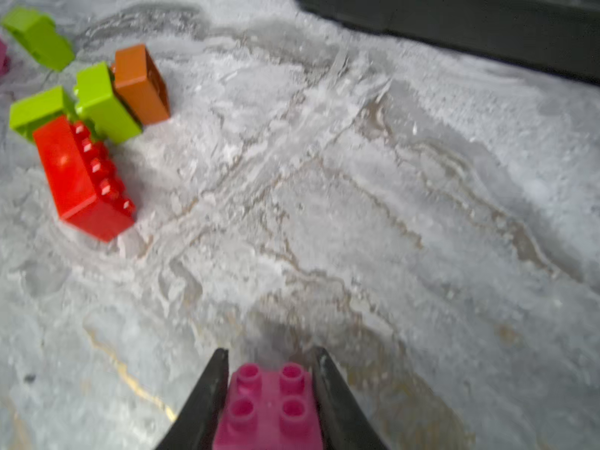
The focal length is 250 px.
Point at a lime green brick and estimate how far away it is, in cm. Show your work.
Pixel: (29, 25)
Edges: (26, 49), (54, 22)
Size in pixels = sqrt((54 - 26)^2 + (49 - 22)^2) = 39 px
Actual size ≈ 2.9 cm
Distance from the camera = focal length * actual size / size in pixels = 250 * 2.9 / 39 = 18.6 cm
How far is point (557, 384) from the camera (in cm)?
10.0
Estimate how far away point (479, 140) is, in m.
0.15
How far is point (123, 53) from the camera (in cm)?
15.9
